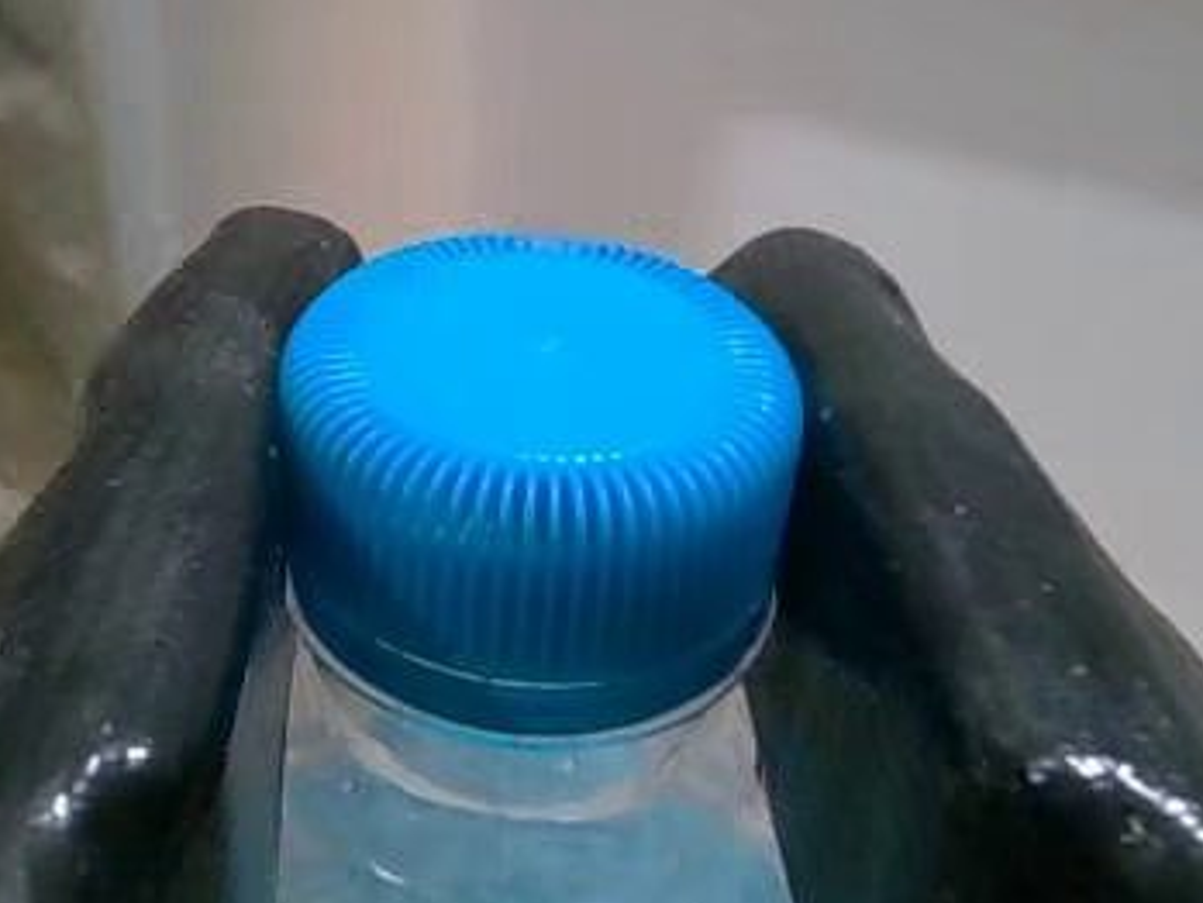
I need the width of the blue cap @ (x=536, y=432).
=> 0.03 m
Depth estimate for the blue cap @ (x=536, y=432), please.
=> 0.07 m
